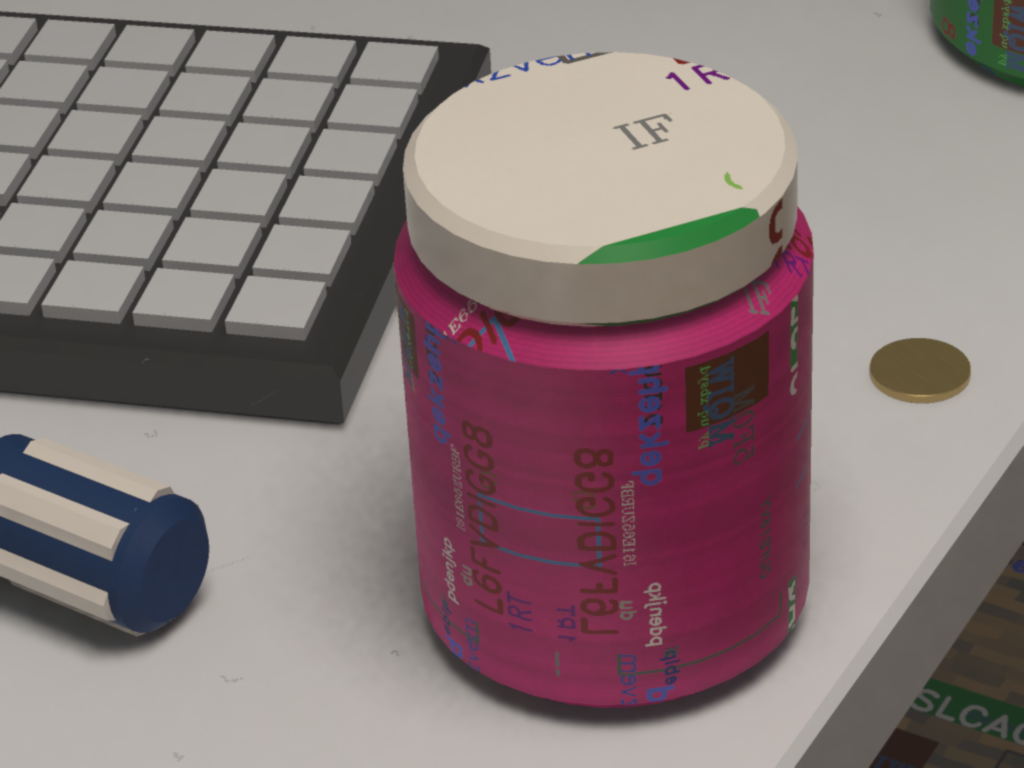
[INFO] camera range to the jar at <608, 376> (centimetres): 47.6
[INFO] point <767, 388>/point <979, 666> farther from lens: point <979, 666>
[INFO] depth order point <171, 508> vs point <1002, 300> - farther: point <1002, 300>
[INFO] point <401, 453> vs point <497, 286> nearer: point <497, 286>
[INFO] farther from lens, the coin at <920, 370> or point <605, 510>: coin at <920, 370>
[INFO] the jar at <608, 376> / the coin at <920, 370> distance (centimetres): 13.7
